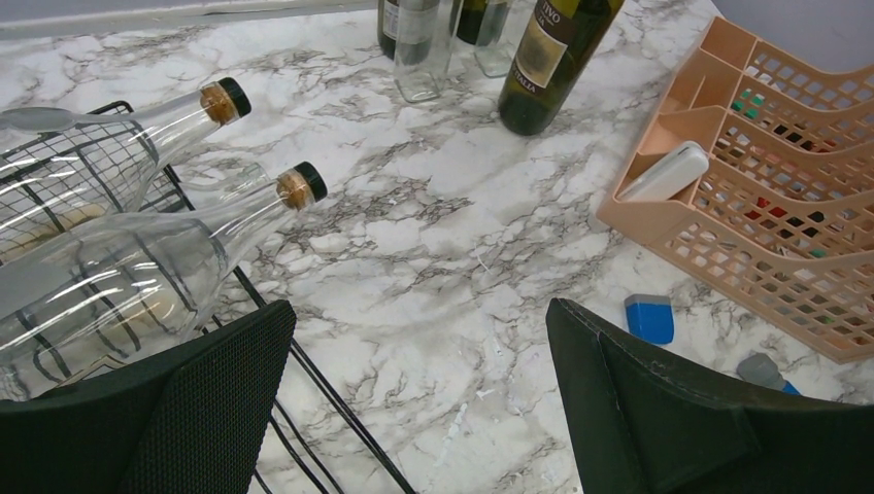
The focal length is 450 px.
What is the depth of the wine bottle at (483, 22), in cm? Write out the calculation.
Actual span: about 6.1 cm
Endpoints: (459, 22), (504, 22)
Apparent span = 504 - 459 = 45 px
Depth = focal length * actual span / apparent span = 450 * 6.1 / 45 = 61.0 cm
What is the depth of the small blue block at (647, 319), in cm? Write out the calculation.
Actual span: about 4.6 cm
Endpoints: (627, 319), (672, 319)
Apparent span = 672 - 627 = 45 px
Depth = focal length * actual span / apparent span = 450 * 4.6 / 45 = 46.0 cm
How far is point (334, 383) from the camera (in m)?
0.408
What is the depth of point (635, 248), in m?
0.521
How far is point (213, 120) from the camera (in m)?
0.324
